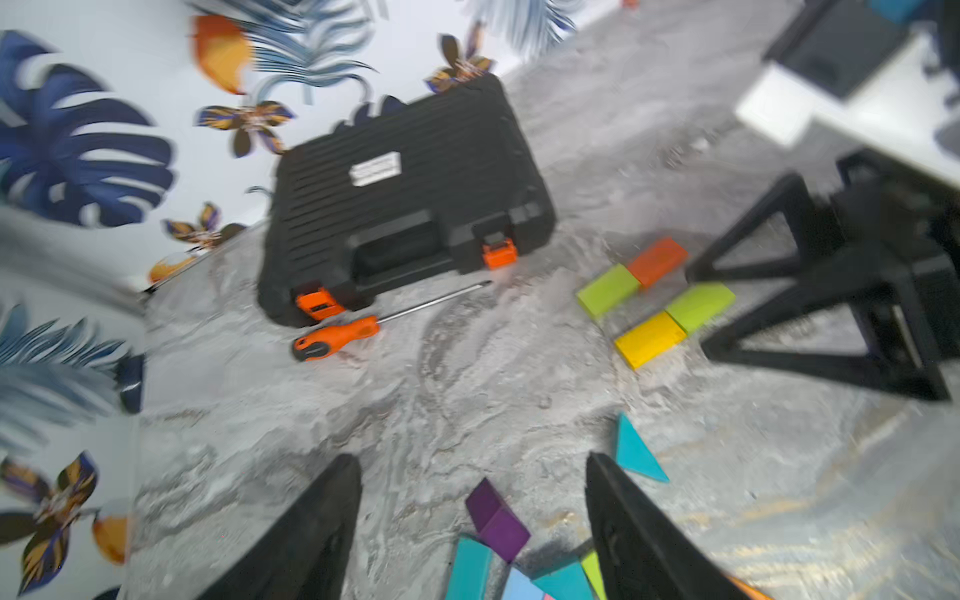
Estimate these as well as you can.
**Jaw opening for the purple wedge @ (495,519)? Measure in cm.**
Maybe 3.5 cm.

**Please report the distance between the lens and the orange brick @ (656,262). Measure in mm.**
Depth: 370 mm.

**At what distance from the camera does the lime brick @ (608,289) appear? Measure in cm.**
Around 36.8 cm.

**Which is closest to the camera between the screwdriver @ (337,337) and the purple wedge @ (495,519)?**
The purple wedge, it seems.

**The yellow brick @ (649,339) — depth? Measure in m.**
It's about 0.334 m away.

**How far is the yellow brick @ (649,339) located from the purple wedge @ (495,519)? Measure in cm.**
I'd say 21.3 cm.

